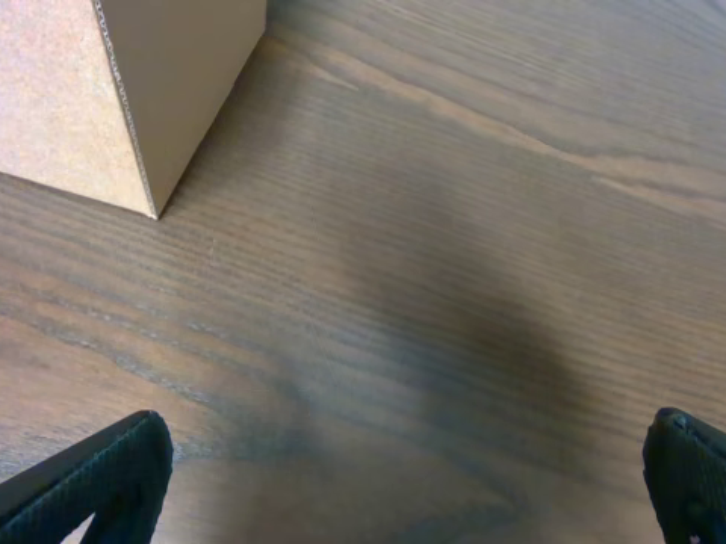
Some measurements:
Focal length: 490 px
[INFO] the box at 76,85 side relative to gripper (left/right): Left.
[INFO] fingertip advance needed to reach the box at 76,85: 3.1 inches.
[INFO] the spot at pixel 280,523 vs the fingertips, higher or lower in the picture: Lower.
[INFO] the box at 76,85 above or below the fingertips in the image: Above.
